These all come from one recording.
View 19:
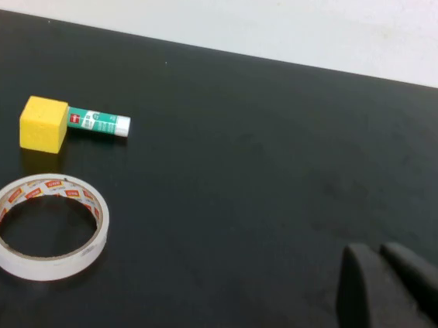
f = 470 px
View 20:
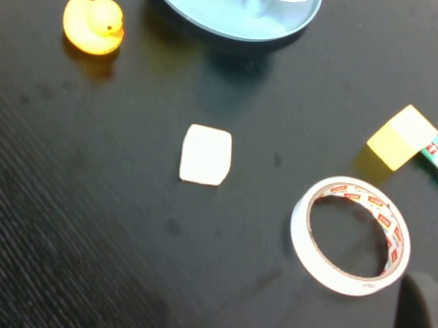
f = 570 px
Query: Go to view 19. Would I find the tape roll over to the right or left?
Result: Left.
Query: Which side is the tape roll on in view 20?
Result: Right.
